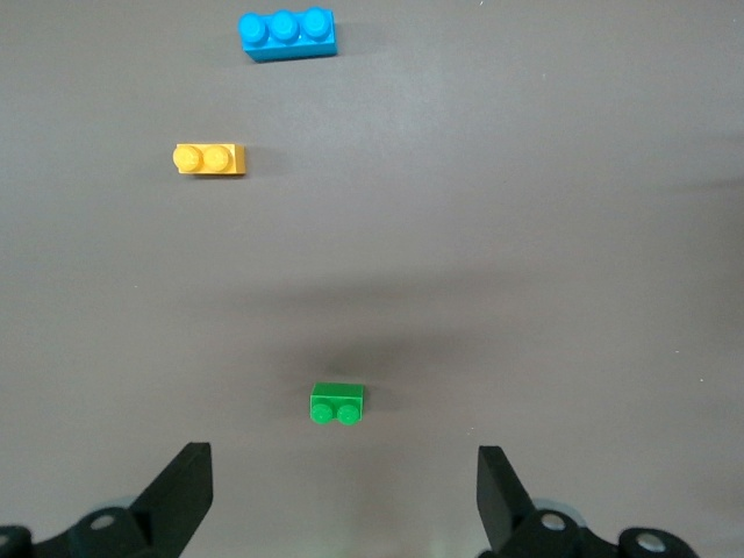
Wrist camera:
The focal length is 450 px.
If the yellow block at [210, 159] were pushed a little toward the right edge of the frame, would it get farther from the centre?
No.
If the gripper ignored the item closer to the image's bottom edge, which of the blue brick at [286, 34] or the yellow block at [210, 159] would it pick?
The blue brick.
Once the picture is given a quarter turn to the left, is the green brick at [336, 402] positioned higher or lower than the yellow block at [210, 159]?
Higher.
